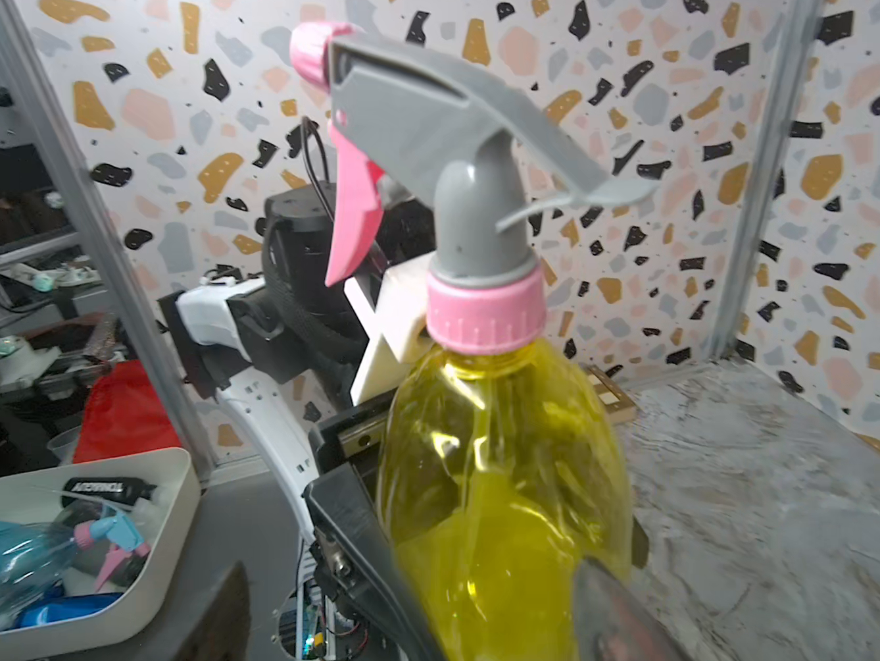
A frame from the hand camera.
Is the pink trigger @ (x=356, y=221) on the gripper's right or left side? -> left
If the gripper were to line up with the bottle @ (x=496, y=432), would it shift left or right? -> right
How far forward must the end effector still travel before its fingertips draw level with the bottle @ (x=496, y=432)? I need it in mm. No need to be exact. Leave out the unit. -> 30
Gripper frame: the pink trigger @ (x=356, y=221)'s up/down offset from the tool axis? I need it in mm. No need to be exact. -> up: 55
how far do the fingers have to go forward to get to the pink trigger @ (x=356, y=221)
I need it in mm. No need to be exact. Leave out the unit. -> 74
Which direction along the image's vertical axis must the gripper shift to point at the bottle @ (x=496, y=432)? -> up
